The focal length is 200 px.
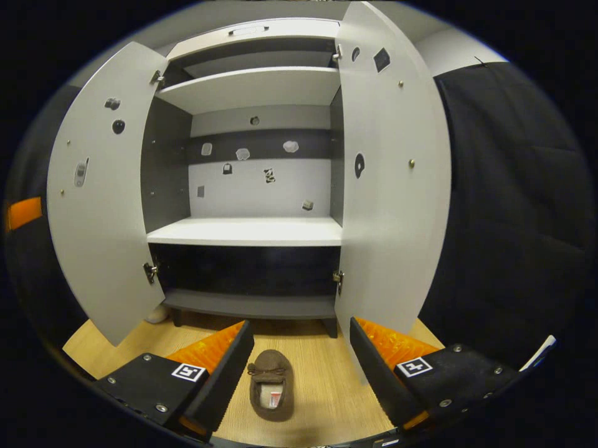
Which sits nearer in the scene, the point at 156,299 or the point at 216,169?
the point at 156,299

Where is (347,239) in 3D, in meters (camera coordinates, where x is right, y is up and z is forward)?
(0.093, -0.033, 0.373)

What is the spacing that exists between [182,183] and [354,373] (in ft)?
2.722

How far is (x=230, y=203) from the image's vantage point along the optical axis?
0.720m

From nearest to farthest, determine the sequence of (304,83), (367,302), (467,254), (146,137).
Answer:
(367,302), (146,137), (304,83), (467,254)

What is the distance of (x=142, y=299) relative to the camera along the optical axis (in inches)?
12.87

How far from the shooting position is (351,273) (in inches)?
13.52

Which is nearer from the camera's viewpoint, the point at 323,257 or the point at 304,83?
the point at 304,83

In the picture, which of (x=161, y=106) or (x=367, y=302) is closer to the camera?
(x=367, y=302)

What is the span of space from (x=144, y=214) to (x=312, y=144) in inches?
23.99

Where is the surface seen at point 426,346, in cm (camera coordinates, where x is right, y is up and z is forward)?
(7.5, -8.1, 7.7)

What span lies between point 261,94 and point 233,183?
38.9 cm

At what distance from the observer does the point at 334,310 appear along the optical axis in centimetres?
43.4

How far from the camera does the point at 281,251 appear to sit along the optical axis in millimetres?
725

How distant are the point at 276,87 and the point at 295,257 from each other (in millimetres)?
683

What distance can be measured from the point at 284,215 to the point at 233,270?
11.44 inches

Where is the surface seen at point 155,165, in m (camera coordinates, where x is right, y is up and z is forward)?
(-0.400, 0.188, 0.429)

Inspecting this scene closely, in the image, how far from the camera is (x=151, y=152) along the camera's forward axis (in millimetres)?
398

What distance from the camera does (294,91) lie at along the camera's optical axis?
0.531 metres

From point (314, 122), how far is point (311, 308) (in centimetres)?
70.0

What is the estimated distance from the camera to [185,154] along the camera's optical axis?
599 mm

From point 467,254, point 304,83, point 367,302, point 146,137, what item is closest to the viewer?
point 367,302

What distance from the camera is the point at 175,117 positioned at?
0.484 meters
